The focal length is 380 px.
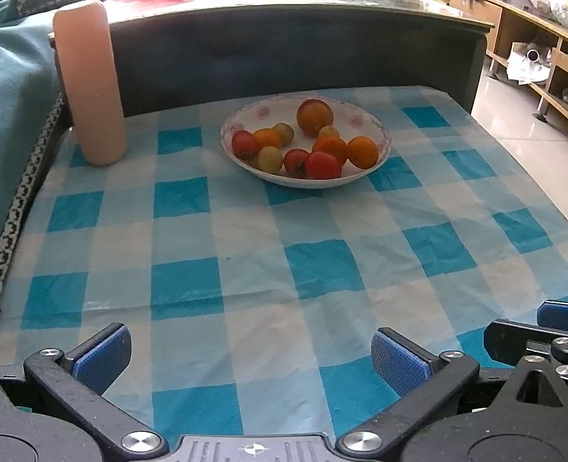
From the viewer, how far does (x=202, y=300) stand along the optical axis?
275 mm

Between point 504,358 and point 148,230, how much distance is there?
0.963ft

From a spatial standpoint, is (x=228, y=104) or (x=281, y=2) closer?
(x=281, y=2)

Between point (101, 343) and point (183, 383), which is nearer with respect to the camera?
point (101, 343)

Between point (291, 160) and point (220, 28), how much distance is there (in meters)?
0.210

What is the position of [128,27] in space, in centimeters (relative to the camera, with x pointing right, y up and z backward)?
(-18.3, 25.0, -38.3)

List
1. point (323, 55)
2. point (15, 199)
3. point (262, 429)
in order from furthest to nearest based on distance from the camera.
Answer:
point (323, 55) > point (15, 199) > point (262, 429)

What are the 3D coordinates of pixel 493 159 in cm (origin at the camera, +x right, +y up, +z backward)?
(26.7, 9.2, -42.1)

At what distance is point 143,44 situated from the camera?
1.330 ft

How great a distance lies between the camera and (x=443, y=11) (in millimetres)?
478

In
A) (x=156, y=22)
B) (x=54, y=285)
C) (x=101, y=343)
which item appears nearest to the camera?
(x=101, y=343)

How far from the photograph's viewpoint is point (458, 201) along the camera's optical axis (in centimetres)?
36.3

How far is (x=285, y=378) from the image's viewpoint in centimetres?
23.1

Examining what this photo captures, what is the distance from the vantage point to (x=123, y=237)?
0.316 meters

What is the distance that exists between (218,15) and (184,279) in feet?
1.058

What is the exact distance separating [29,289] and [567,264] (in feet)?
1.652

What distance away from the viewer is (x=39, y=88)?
35.8cm

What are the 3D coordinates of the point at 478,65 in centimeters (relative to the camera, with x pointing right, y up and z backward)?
(32.6, 27.3, -52.1)

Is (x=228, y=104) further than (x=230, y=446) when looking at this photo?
Yes

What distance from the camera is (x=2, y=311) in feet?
0.801

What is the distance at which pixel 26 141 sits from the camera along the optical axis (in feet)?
1.075

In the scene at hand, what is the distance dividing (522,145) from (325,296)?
114.8cm

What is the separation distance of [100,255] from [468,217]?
35.0 cm
